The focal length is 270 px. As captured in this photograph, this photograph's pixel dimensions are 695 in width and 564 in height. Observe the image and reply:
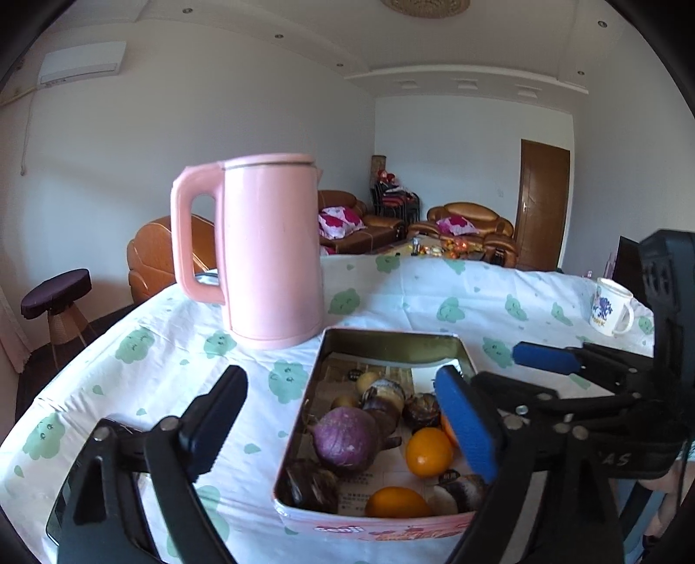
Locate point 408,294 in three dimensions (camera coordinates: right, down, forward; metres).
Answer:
(0.114, -0.004, 0.436)

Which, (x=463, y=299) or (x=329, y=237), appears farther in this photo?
(x=329, y=237)

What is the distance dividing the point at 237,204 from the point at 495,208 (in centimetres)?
436.6

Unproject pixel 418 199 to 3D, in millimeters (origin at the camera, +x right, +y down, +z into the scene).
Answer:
(1334, -1658, 4163)

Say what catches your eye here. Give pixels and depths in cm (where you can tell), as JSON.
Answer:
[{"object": "dark phone", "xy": [59, 516]}, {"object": "pink tin", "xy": [391, 339], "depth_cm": 27.9}, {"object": "mug", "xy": [610, 306]}, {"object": "dark round fruit", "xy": [309, 482], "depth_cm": 12.6}, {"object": "purple fruit", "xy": [345, 438], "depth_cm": 15.3}, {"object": "tall pink kettle", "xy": [274, 252], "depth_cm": 28.4}]

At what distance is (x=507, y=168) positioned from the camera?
3.209m

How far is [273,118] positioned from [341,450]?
3258 mm

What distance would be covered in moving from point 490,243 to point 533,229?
4.045 feet

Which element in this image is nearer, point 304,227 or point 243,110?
point 304,227

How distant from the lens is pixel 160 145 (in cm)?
160.4

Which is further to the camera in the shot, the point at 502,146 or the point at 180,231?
the point at 502,146

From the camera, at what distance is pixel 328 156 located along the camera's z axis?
11.163 feet

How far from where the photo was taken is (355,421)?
0.162 meters

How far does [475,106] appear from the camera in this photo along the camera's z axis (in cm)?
308.2

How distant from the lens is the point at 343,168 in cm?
374.5

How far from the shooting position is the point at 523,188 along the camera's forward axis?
10.444ft

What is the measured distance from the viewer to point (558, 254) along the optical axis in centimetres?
316.0

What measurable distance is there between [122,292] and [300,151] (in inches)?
101.94
